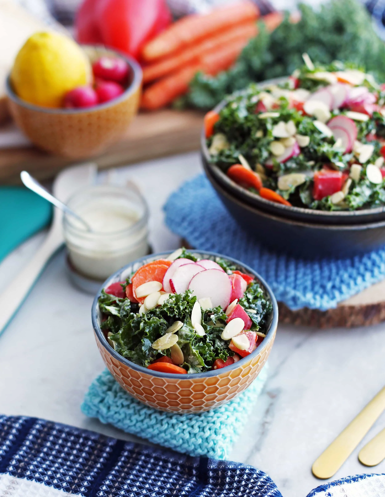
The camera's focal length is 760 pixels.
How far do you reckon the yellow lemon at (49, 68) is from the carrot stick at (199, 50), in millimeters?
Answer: They're about 224 mm apart.
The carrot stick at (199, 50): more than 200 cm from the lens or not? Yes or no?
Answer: no
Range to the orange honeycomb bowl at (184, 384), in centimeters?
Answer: It's roughly 45.2 cm from the lens.
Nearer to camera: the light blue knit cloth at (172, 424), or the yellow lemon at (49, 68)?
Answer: The light blue knit cloth is in front.
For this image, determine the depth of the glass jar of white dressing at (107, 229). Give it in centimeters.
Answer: It's about 62.3 cm away.
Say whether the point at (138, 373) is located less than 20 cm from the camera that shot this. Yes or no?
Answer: no
